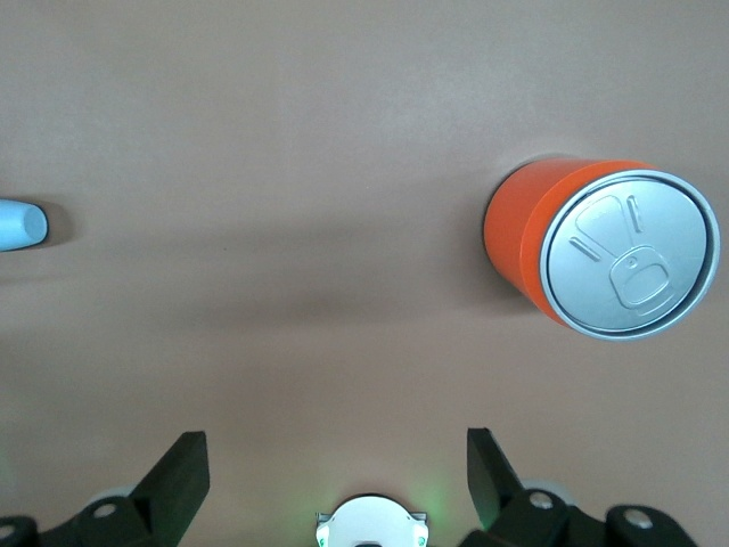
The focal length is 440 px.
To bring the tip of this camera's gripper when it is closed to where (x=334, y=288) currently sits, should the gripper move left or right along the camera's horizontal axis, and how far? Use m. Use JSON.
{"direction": "left", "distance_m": 0.037}

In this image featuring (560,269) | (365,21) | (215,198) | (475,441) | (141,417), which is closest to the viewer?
(475,441)

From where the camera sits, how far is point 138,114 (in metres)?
0.58

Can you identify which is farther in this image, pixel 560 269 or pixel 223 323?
pixel 223 323

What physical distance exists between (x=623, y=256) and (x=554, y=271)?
0.06 m

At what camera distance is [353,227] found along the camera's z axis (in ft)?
2.00

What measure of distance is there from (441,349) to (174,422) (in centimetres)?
43.8

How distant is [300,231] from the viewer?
2.014 ft

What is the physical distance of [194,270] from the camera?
2.076 ft

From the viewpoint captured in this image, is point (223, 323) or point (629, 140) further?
point (223, 323)

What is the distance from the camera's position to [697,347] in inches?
25.05

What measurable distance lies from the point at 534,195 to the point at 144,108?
503 millimetres

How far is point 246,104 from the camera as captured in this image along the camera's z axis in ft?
1.88

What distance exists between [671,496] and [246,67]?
2.972 feet

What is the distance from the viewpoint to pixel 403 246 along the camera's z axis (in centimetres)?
61.5

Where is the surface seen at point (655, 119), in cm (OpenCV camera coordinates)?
(36.9, -20.0, 56.0)

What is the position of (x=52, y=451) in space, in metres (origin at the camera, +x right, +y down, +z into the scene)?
(-0.520, 0.292, 0.722)

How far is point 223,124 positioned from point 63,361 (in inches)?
17.64

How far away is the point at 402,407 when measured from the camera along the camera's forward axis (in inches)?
26.73

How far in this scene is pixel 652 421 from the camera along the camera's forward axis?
0.67 metres

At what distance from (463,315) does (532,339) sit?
0.11m

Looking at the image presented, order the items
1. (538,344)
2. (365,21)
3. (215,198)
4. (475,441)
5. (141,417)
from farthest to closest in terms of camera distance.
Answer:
(141,417) > (538,344) > (215,198) > (365,21) > (475,441)

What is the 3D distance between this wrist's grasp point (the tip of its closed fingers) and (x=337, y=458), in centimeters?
59.4

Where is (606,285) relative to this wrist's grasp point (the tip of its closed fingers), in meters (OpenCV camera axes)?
(0.236, -0.050, 0.248)

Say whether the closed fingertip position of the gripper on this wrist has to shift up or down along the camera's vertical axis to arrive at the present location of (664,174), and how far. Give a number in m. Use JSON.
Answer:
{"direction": "up", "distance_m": 0.149}

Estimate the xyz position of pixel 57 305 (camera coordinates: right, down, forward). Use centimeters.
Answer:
(-46.4, 4.6, 65.3)

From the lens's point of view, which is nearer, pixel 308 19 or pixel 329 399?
pixel 308 19
